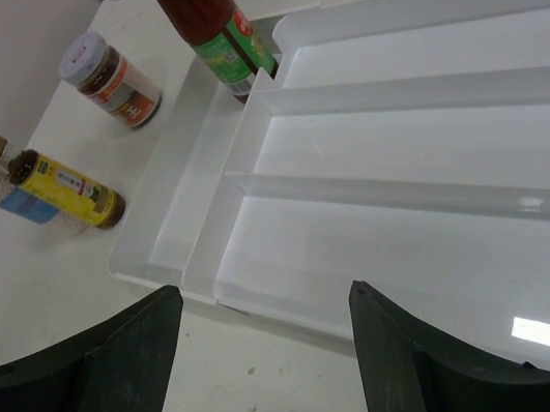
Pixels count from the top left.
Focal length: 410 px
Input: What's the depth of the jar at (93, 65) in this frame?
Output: about 41.4 centimetres
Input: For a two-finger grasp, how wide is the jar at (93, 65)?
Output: about 5.7 centimetres
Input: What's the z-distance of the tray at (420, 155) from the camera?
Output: about 28.8 centimetres
